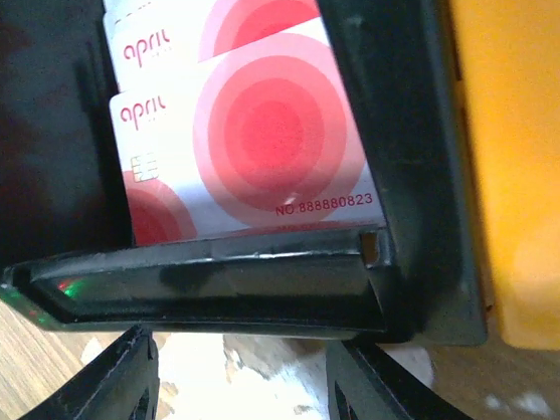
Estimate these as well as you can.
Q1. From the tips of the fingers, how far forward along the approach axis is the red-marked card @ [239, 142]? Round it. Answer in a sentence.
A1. The forward distance from the fingertips along the gripper's axis to the red-marked card @ [239, 142] is 4cm.

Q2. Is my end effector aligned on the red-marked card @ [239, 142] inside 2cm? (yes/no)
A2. no

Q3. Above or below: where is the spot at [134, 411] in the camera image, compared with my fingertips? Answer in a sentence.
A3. In the camera image, the spot at [134, 411] is below the fingertips.

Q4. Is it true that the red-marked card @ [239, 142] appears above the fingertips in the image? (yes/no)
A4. Yes.

